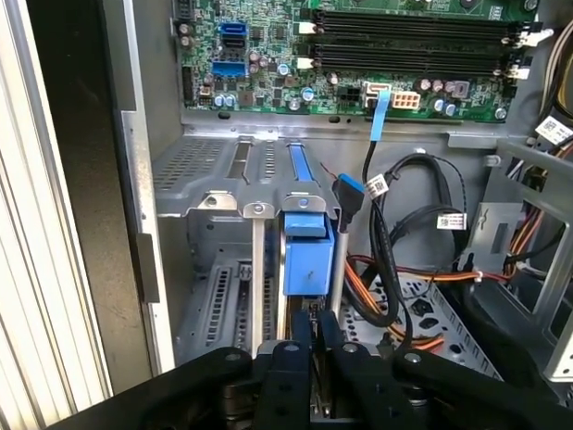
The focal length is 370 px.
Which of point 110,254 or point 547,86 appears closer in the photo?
point 110,254

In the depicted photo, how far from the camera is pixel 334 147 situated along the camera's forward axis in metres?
0.300

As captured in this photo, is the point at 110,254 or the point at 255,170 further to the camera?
the point at 255,170

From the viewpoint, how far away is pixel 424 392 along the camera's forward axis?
0.324ft

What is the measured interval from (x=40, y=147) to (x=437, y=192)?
0.953 feet

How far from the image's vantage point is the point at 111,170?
0.403 feet

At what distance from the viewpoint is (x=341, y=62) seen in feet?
0.838

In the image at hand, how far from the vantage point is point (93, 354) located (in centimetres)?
15.5

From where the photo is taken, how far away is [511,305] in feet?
0.889

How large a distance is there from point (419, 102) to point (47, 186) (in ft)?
0.804

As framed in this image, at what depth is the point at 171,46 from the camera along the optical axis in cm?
24.1

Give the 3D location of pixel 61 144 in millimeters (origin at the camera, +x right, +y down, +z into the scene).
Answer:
(-73, -23, 118)

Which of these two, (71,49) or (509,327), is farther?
(509,327)

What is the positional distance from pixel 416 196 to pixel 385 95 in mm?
105

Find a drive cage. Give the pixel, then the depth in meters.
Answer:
[221,205], 0.146 meters

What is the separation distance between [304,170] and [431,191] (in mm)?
158

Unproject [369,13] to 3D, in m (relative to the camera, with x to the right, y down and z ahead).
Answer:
(0.056, -0.136, 0.247)

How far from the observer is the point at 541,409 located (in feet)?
0.262
